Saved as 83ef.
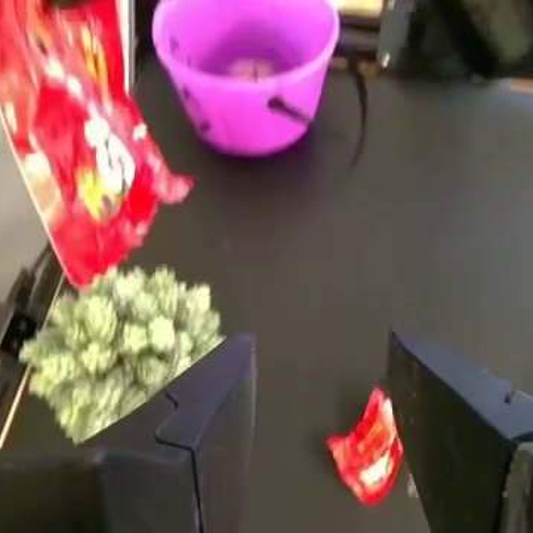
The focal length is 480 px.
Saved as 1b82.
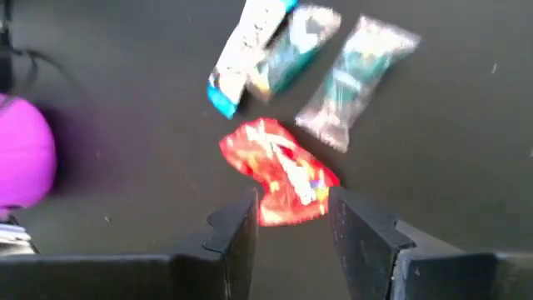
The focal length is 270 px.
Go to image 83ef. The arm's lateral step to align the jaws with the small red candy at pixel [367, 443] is 6 centimetres to the right.
